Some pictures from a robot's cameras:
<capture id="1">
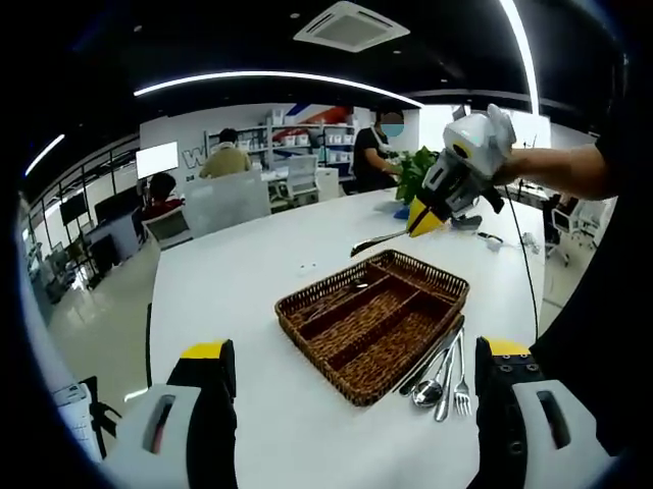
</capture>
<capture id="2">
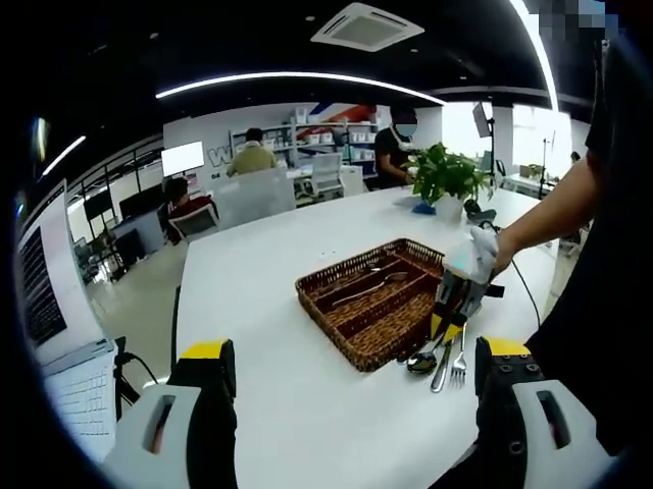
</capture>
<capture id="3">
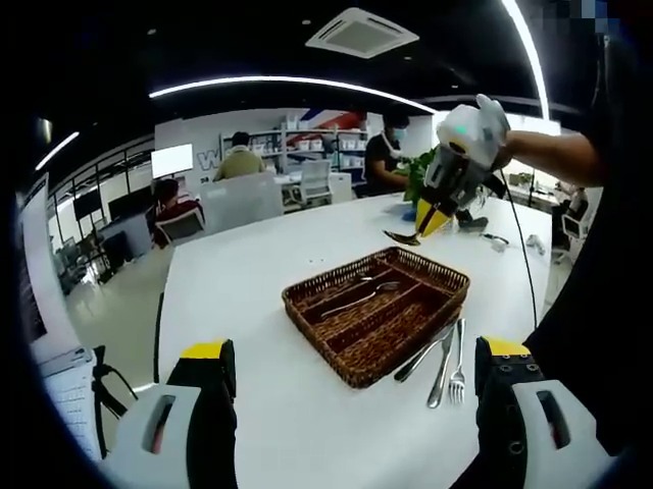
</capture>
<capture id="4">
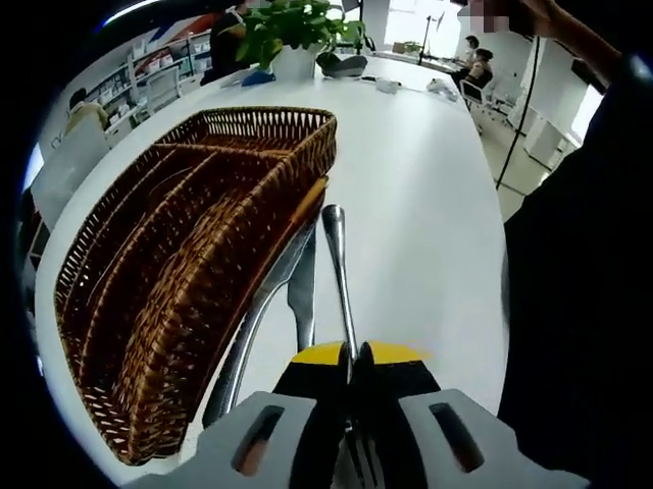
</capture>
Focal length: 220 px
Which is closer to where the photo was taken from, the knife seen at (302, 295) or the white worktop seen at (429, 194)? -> knife
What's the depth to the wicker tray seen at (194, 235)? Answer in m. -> 0.152
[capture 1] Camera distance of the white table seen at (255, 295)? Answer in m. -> 0.482
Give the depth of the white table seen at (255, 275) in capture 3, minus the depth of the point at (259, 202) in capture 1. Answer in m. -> -0.538
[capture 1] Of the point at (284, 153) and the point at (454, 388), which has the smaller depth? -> point at (454, 388)
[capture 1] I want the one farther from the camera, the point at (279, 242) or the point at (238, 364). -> point at (279, 242)
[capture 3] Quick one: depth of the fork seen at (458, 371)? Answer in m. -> 0.274
